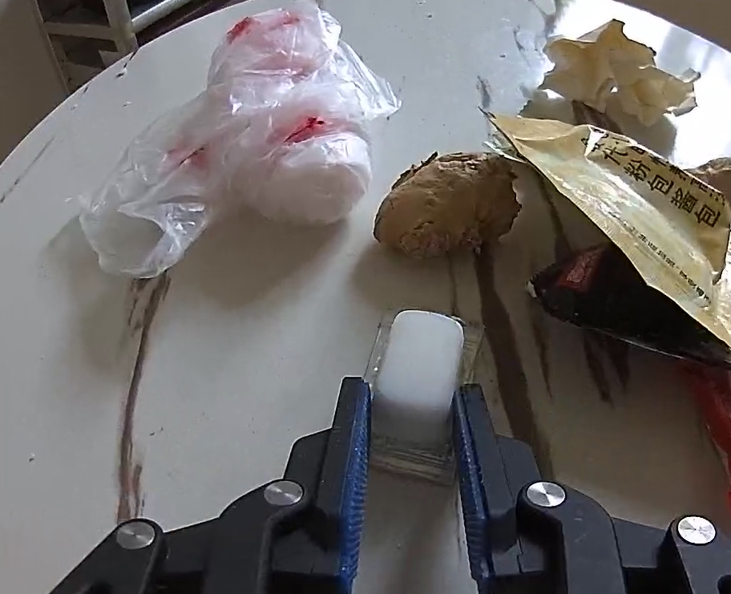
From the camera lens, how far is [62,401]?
0.142 metres

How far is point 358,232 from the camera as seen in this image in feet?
0.578

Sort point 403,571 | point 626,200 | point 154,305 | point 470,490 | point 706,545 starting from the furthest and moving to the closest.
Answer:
point 154,305 > point 626,200 > point 403,571 > point 470,490 > point 706,545

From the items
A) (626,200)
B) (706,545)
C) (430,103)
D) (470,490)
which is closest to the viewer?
(706,545)

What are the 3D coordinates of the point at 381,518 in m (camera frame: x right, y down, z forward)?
(0.003, 0.057, 0.121)

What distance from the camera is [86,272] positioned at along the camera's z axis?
0.563 ft

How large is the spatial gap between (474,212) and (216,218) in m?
0.091

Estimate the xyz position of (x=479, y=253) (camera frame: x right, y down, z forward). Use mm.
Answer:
(39, -15, 169)

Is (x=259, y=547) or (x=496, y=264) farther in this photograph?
(x=496, y=264)

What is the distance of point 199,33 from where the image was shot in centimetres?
28.1

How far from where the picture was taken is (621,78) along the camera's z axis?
0.196 meters

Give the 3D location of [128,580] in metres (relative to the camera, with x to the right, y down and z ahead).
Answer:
(-0.036, 0.042, 0.060)

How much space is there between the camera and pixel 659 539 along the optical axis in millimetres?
68

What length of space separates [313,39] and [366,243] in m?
0.090

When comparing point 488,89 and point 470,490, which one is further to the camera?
point 488,89

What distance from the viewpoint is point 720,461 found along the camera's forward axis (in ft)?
0.392

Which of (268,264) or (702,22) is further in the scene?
(702,22)

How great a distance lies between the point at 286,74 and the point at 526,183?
0.103 metres

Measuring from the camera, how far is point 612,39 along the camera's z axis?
0.193 meters

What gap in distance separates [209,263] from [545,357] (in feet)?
0.381

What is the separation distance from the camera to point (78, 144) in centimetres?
21.9

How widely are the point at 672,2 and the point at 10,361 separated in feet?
3.015

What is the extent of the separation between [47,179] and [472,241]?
200 millimetres
